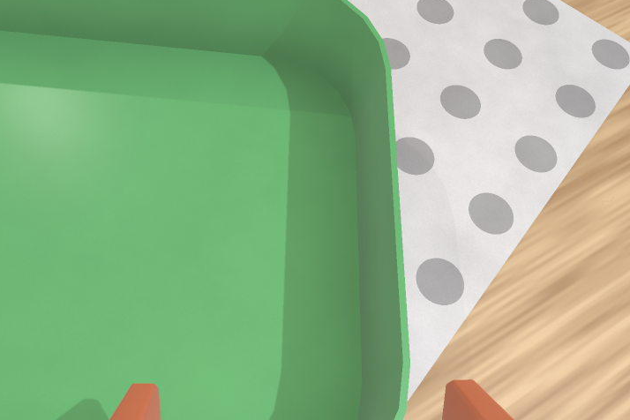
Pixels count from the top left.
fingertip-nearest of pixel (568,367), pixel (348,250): Pixel (348,250).
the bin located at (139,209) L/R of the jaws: Left.
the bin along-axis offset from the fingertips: 17 cm.
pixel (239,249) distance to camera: 27 cm.
